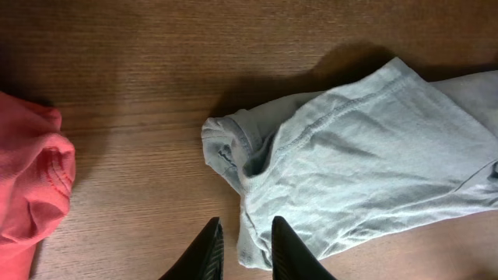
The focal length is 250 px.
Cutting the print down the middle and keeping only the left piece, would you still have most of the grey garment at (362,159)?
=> no
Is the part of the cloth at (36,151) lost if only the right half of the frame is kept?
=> yes
